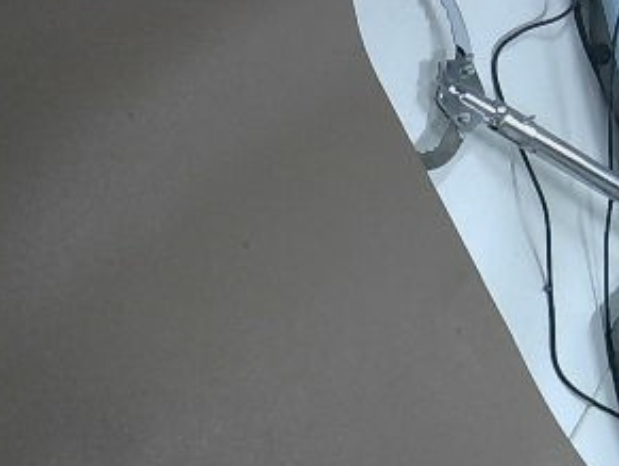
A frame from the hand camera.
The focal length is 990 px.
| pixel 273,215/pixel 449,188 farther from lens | Pixel 449,188. |
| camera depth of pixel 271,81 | 39.2 centimetres. |
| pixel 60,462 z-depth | 29.0 centimetres. |
